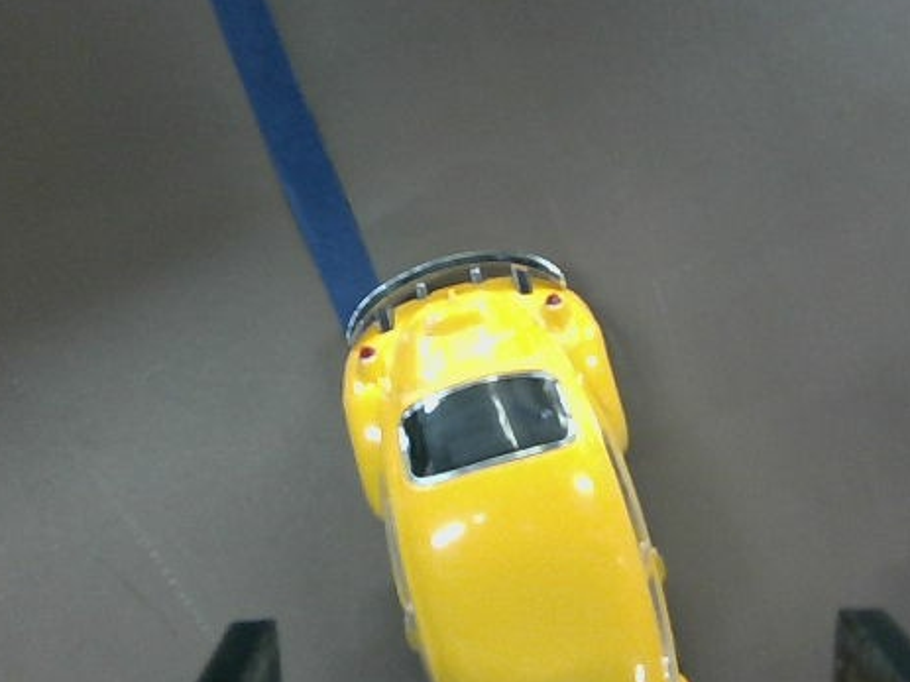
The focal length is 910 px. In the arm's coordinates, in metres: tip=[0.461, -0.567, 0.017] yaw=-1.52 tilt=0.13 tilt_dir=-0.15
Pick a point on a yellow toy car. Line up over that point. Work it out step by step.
Yellow toy car: pixel (482, 397)
Going straight down, the gripper lands at: (550, 637)
Offset right in the image ~ -0.012 m
Offset up in the image ~ 0.044 m
Image right, in the arm's axes = (cos(yaw), sin(yaw)) = (cos(-1.52), sin(-1.52)) = (0.051, -0.999)
Image up, in the arm's axes = (-sin(yaw), cos(yaw)) = (0.999, 0.051)
Move = offset right * image right + offset up * image up = -0.012 * (0.051, -0.999) + 0.044 * (0.999, 0.051) = (0.043, 0.014) m
New position = tip + move = (0.461, -0.567) + (0.043, 0.014) = (0.504, -0.553) m
Distance to move = sqrt(0.043**2 + 0.014**2) = 0.045 m
Lined up before moving (within 0.02 m)? 0.045 >= 0.02, so no
